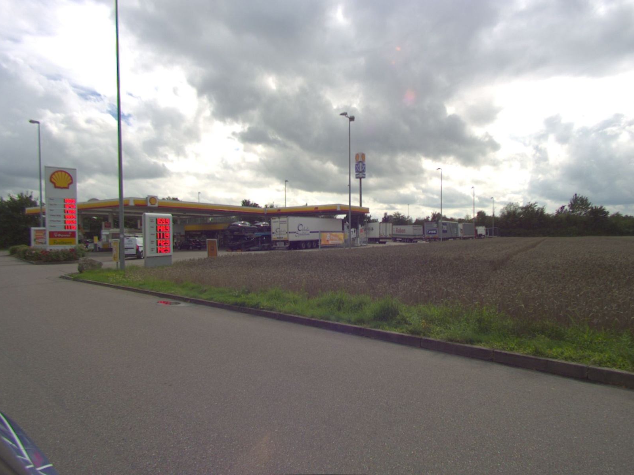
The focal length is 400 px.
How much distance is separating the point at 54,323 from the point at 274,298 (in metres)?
4.16

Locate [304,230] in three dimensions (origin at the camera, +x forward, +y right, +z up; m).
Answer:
(50.19, -1.53, 0.81)

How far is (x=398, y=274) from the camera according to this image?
10009 millimetres

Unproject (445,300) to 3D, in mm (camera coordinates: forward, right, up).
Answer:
(7272, 2378, -1135)

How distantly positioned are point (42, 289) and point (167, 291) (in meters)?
5.09

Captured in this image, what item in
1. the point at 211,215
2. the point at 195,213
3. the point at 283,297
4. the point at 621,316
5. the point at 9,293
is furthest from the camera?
the point at 211,215

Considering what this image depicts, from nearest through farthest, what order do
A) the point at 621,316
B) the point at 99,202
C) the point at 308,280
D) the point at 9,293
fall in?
1. the point at 621,316
2. the point at 308,280
3. the point at 9,293
4. the point at 99,202

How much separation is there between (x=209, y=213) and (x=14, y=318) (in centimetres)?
4700

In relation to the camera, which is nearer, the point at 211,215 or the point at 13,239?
the point at 211,215

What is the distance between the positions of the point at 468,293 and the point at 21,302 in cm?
1081

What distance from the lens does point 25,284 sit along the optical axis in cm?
1485

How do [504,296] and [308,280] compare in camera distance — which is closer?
[504,296]

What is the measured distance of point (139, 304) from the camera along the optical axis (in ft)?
31.6

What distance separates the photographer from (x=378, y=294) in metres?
8.04

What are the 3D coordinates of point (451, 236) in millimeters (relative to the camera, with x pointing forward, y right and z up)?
(73579, 25228, 225)

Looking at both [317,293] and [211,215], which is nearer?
[317,293]

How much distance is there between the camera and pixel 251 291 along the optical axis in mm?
10003

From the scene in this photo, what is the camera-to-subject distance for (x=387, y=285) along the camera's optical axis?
26.1 ft

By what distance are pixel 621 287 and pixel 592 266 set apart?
13.6 ft

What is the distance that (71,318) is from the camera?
7.98m

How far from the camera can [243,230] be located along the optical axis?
47.2 meters

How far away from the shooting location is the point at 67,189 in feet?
103

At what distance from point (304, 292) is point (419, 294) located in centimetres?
302
